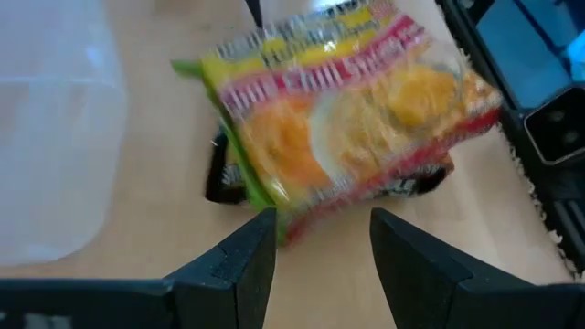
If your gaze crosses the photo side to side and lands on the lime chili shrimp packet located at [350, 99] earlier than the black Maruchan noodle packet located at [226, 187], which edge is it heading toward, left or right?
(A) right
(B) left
(B)
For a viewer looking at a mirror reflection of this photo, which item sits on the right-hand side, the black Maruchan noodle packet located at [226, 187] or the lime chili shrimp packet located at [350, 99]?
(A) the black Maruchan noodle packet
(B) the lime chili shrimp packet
(A)
